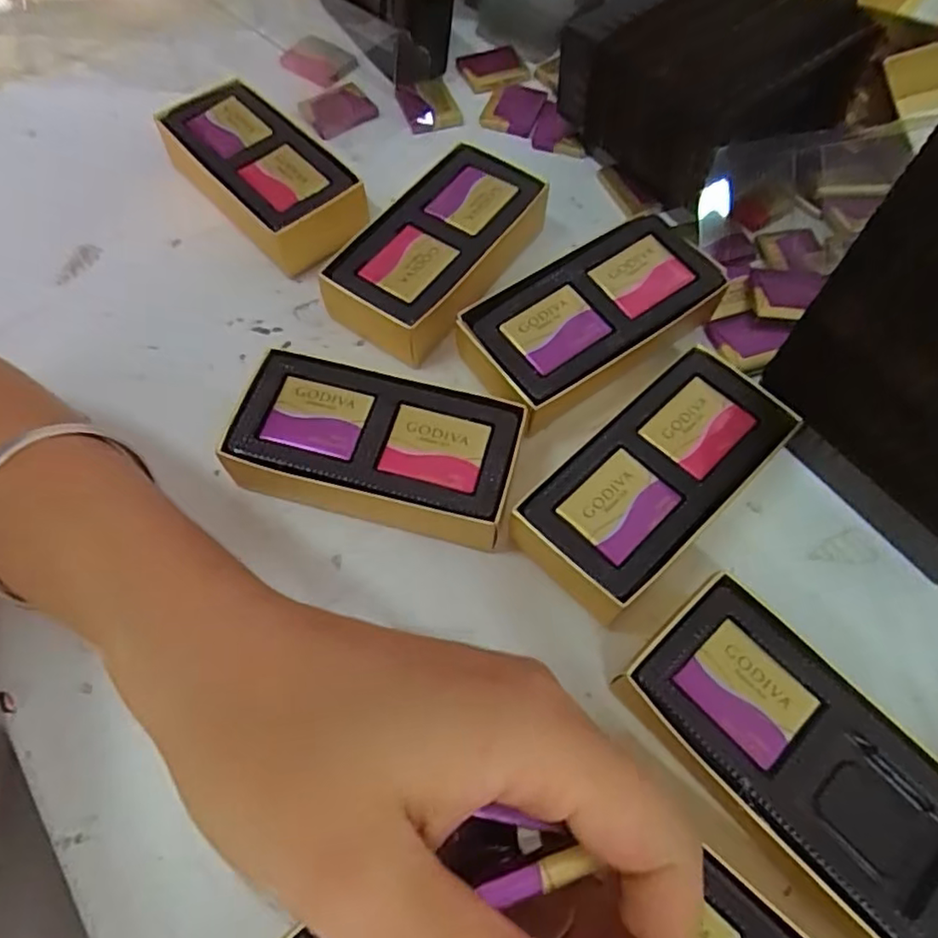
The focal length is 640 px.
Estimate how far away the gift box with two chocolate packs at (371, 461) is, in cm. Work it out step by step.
Edges: (235, 410), (510, 481)
Actual size ≈ 11.9 cm
Apparent size = √((510 - 235)² + (481 - 410)²) = 284 px
Distance from the camera = focal length × actual size / apparent size = 640 × 11.9 / 284 = 26.8 cm
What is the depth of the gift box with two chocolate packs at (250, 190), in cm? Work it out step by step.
Edges: (190, 97), (341, 248)
Actual size ≈ 11.4 cm
Apparent size = √((341 - 190)² + (248 - 97)²) = 214 px
Distance from the camera = focal length × actual size / apparent size = 640 × 11.4 / 214 = 34.1 cm
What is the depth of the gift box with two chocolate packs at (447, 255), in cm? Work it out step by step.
Edges: (510, 164), (356, 335)
Actual size ≈ 11.4 cm
Apparent size = √((510 - 356)² + (335 - 164)²) = 230 px
Distance from the camera = focal length × actual size / apparent size = 640 × 11.4 / 230 = 31.7 cm
